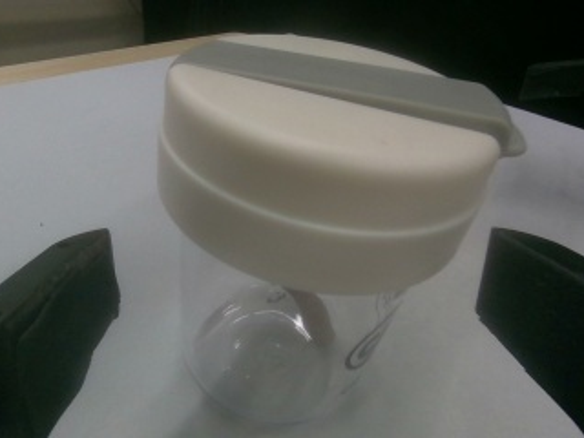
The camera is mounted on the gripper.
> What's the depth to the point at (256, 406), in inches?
About 5.6 in.
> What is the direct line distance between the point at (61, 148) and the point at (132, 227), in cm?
Approximately 9.9 cm.
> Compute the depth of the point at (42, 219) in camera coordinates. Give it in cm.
20.3 cm, roughly.
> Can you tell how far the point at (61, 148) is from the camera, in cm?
Roughly 25.9 cm from the viewpoint.
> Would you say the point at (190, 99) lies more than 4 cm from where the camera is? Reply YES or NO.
YES
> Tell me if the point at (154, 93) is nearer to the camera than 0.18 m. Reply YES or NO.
NO
